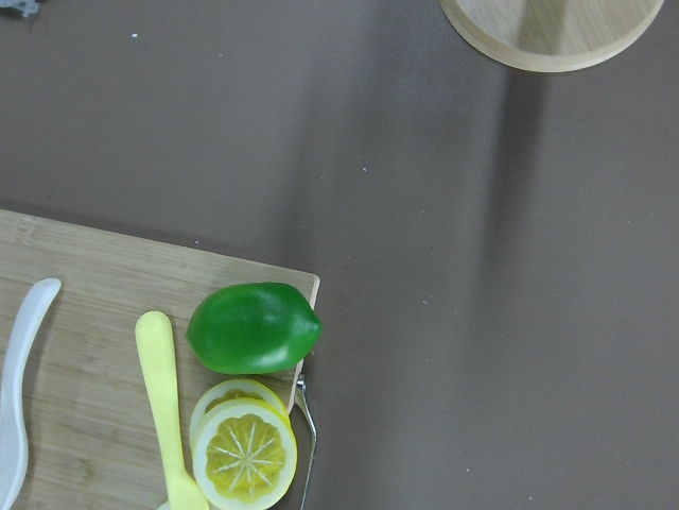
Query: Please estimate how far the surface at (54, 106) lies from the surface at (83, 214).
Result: 3.0 inches.
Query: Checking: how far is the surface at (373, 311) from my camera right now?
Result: 12.0 inches.
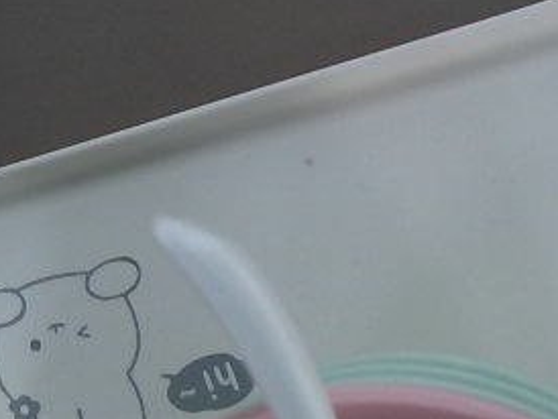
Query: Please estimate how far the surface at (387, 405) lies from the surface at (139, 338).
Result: 4.8 inches.
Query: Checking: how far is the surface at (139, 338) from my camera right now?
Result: 11.6 inches.
